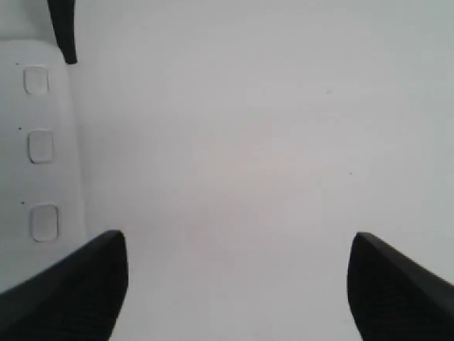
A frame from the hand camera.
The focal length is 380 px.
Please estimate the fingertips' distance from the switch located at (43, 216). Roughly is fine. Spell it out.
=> one hundred twenty-six millimetres
